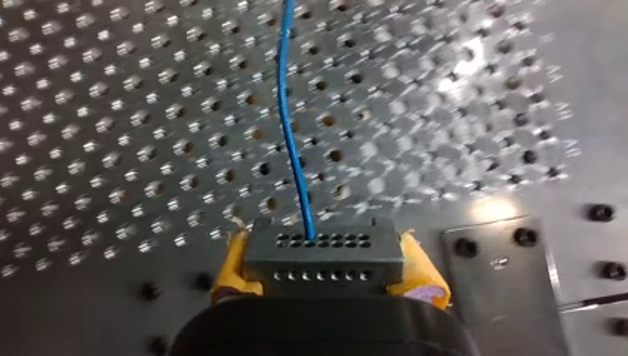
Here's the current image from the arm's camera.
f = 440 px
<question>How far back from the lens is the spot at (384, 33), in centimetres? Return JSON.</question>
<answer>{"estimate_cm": 24.0}</answer>
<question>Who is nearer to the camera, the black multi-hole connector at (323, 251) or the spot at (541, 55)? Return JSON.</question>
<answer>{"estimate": "black multi-hole connector at (323, 251)"}</answer>
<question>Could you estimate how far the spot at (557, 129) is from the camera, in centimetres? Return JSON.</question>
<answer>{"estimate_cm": 23.4}</answer>
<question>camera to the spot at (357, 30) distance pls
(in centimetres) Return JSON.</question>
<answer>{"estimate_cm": 24.1}</answer>
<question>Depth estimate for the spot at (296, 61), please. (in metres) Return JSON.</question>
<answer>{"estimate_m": 0.242}</answer>
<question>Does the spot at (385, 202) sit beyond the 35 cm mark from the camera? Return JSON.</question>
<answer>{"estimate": false}</answer>
